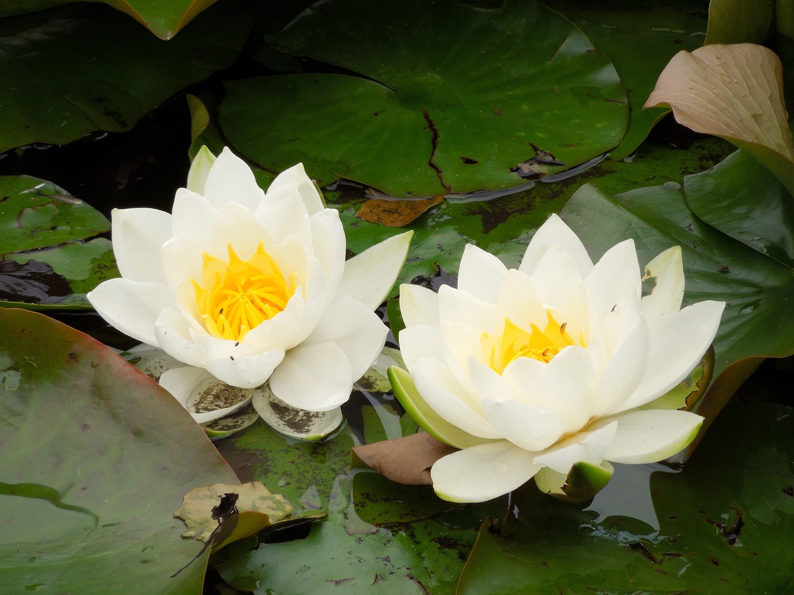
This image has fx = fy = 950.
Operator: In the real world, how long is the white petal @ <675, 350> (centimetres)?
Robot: 5.1 centimetres end to end.
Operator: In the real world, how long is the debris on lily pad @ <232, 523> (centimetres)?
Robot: 4.0 centimetres end to end.
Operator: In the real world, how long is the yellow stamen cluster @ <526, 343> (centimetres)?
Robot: 3.6 centimetres end to end.
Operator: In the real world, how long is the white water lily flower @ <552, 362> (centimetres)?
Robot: 11.2 centimetres end to end.
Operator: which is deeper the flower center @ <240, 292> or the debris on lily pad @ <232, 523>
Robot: The flower center is deeper.
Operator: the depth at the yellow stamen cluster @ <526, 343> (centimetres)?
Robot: Roughly 34.4 centimetres from the viewpoint.
